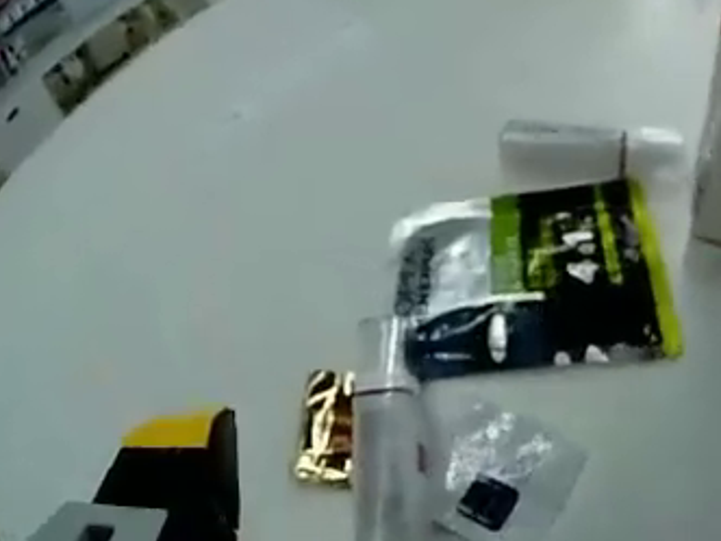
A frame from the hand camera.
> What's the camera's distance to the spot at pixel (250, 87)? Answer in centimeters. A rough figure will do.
51 cm
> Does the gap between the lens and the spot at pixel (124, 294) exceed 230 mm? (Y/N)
Y
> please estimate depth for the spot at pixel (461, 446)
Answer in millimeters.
203 mm
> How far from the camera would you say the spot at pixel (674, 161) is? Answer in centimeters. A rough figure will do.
23 cm
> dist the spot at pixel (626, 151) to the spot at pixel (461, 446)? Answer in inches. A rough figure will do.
8 in
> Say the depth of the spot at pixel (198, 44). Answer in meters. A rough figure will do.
0.71 m
